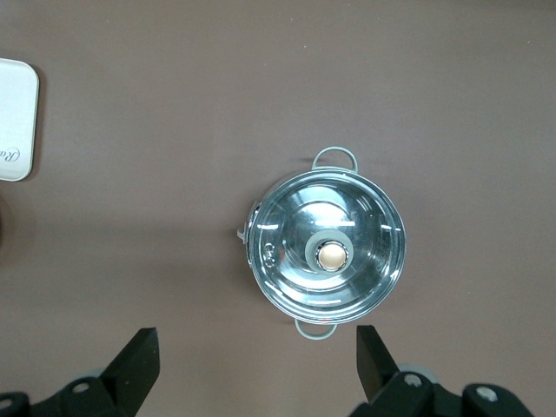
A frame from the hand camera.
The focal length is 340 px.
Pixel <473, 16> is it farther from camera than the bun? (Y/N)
Not in frame
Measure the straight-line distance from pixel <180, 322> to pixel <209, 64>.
About 19.6 inches
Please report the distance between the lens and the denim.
Not in the image
